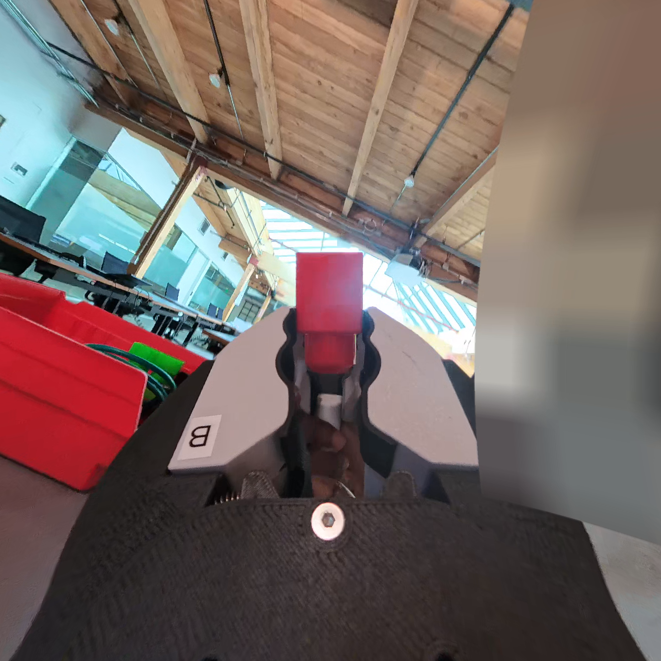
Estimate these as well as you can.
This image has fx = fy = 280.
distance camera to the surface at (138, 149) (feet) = 15.6
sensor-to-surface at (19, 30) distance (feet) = 10.8
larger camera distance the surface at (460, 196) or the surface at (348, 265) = surface at (460, 196)
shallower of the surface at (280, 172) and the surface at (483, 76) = surface at (483, 76)
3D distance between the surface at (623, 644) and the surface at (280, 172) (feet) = 16.9
